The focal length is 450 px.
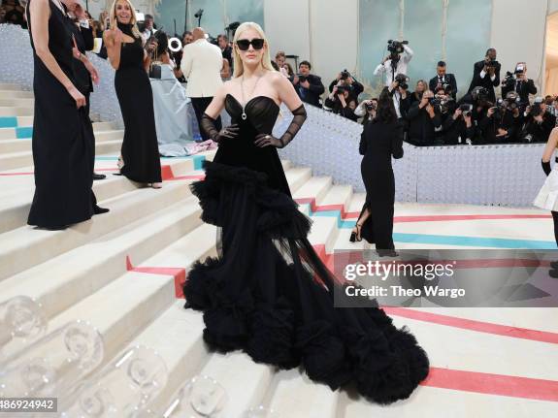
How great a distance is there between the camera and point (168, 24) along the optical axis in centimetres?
1163

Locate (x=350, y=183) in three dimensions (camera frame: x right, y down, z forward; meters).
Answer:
(1.08, -0.38, 6.82)

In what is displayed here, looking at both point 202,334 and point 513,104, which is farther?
point 513,104

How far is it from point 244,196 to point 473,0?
31.9 ft

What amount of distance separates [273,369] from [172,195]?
6.92 ft

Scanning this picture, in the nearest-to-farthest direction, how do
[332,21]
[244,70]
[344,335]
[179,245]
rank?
[344,335] < [244,70] < [179,245] < [332,21]

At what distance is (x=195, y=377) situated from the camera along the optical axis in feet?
3.40

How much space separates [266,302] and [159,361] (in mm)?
1080

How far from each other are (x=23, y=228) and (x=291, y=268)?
154 centimetres

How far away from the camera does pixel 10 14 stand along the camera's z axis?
6.86 m

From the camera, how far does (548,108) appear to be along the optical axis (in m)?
7.32

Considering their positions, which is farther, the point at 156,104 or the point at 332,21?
the point at 332,21

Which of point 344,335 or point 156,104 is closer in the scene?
point 344,335

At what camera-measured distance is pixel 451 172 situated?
654cm

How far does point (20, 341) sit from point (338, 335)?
1.33 metres

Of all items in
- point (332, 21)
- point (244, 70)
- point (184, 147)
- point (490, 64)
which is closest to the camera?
point (244, 70)

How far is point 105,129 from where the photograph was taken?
6.05m

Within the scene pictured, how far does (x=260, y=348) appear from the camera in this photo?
6.68ft

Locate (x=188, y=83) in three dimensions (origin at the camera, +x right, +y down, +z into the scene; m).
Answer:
(-1.16, -1.61, 5.82)

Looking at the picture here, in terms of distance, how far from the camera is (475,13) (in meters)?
9.74

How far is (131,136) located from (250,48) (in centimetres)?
170

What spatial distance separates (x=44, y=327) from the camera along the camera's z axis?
131 centimetres

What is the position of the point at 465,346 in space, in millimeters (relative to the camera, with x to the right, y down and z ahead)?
(1127, 834, 2733)
